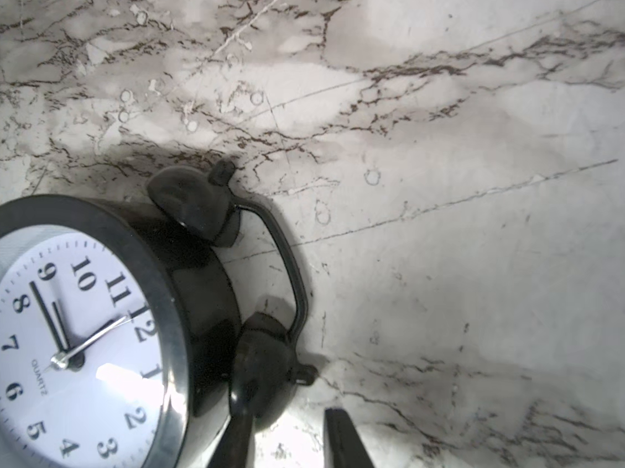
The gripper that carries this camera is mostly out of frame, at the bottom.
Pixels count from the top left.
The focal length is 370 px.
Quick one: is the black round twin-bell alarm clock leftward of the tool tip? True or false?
true
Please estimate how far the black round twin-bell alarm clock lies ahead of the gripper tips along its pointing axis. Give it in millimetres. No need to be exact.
36 millimetres
